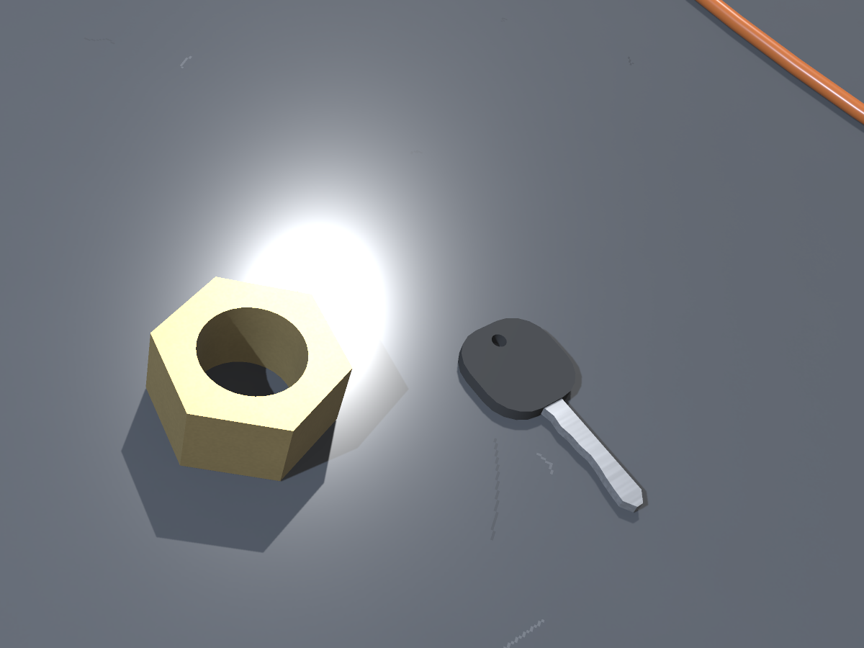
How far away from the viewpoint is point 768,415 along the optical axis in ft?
1.009

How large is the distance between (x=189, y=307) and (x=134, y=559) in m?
0.056

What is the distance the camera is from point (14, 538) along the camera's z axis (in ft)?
0.779

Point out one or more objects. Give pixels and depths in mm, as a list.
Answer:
- nut (255, 338): 272 mm

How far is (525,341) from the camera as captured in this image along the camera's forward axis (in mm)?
299

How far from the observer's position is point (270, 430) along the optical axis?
245 mm

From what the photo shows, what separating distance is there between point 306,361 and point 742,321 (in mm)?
134

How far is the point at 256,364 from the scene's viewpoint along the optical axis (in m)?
0.279

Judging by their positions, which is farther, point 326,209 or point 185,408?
point 326,209

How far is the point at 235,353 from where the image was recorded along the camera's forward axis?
0.903 ft

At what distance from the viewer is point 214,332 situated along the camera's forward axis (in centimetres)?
26.4

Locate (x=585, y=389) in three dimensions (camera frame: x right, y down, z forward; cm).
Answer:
(3.9, 1.7, 29.8)

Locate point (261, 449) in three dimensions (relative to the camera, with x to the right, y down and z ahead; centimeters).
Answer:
(-3.7, 2.7, 25.1)

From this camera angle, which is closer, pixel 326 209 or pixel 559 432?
pixel 559 432

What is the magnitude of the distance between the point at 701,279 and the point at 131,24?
183mm

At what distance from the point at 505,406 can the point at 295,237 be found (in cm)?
7.3

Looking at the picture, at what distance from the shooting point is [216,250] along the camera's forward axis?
29.9 centimetres

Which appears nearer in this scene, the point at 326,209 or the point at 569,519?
the point at 569,519
